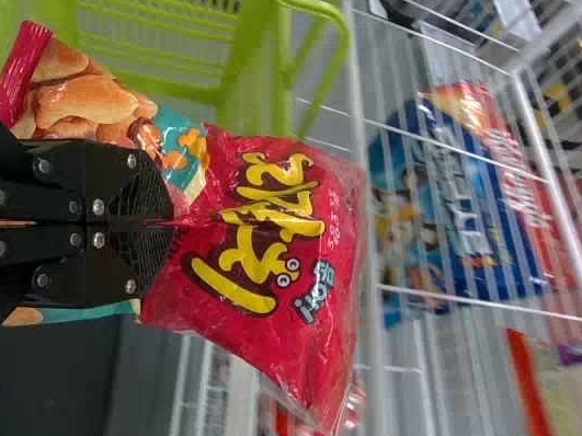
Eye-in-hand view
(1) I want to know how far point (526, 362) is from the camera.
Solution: 12.1 inches
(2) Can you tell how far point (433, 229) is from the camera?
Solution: 18.7 inches
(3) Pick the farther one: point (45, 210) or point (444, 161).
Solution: point (444, 161)
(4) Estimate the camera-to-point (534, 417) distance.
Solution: 11.6 inches
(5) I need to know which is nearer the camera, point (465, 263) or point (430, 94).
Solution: point (465, 263)
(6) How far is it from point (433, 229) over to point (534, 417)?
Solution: 8.8 inches
